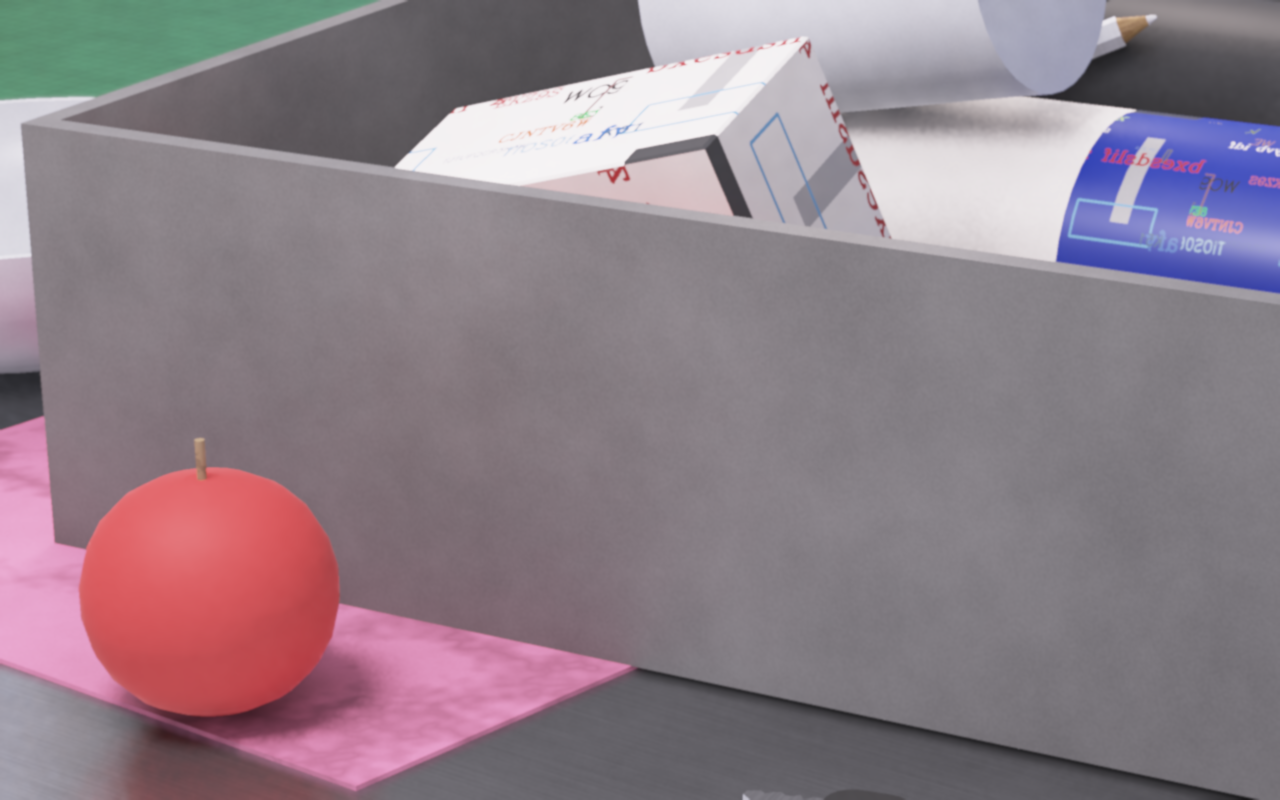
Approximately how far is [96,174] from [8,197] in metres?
0.320

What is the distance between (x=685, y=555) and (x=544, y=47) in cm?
31.6

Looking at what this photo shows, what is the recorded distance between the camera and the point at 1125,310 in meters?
0.944

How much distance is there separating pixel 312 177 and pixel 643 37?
30.9cm

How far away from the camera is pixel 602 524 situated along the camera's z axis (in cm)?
104.4

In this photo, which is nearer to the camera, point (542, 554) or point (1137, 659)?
point (1137, 659)

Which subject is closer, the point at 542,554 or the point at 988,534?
the point at 988,534

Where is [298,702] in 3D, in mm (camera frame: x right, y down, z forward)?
(-85, 75, 1036)

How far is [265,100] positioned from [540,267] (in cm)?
18.7

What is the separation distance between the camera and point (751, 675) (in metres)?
1.032

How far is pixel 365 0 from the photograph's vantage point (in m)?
4.993

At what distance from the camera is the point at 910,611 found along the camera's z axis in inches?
39.37

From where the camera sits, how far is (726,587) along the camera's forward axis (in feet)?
3.374

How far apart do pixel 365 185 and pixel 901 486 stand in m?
0.165

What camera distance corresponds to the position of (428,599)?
3.554 ft

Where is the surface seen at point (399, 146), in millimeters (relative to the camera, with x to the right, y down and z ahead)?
(-72, -76, 1250)

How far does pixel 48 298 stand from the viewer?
1.128m

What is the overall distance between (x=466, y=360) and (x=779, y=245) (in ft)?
0.338

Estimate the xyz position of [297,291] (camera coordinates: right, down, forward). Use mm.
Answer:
(-89, -28, 1078)

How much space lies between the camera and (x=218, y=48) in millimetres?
4778
